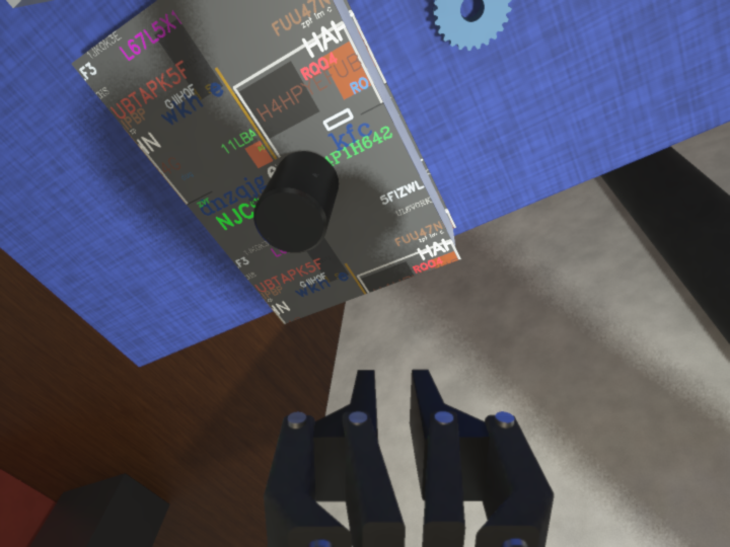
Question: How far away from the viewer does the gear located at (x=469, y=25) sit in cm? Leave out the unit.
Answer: 20.9

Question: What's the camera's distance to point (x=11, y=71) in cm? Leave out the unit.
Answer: 25.2

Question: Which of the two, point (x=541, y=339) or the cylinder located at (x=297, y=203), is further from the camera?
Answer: point (x=541, y=339)

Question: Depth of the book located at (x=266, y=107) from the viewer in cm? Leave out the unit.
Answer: 21.7

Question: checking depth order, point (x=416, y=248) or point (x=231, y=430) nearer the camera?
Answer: point (x=416, y=248)

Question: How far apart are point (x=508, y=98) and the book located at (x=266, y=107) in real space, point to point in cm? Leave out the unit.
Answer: 12.2

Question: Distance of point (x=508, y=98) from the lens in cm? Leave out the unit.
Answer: 24.0

